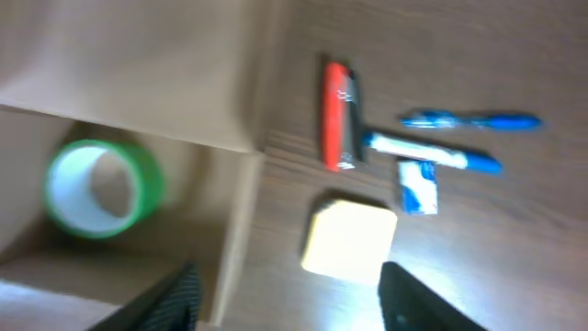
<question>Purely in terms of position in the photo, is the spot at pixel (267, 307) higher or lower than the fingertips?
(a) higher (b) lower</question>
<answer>b</answer>
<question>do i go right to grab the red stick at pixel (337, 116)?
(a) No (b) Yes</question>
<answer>b</answer>
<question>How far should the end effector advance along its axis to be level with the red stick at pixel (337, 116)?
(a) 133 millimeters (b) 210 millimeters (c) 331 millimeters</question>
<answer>b</answer>
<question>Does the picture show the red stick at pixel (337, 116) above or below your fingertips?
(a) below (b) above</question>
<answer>b</answer>
